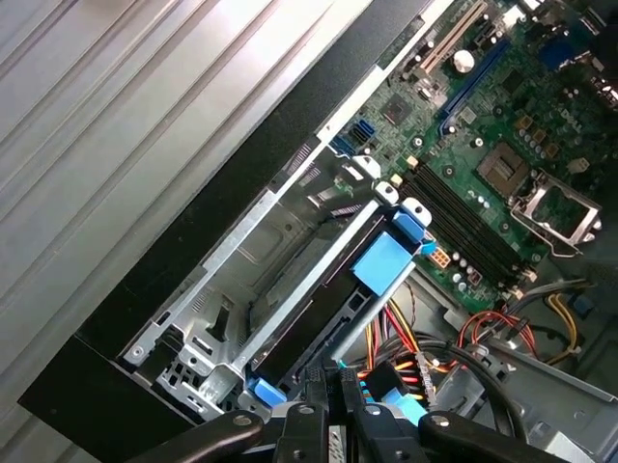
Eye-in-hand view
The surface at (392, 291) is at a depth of 197 millimeters.
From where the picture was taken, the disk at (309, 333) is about 187 millimeters away.
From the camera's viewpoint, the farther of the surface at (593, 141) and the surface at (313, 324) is the surface at (593, 141).
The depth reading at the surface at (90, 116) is 314 millimeters.
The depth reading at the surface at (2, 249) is 306 millimeters.
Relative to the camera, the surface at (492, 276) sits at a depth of 341 millimeters.
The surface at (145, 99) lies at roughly 320 millimeters from the camera.
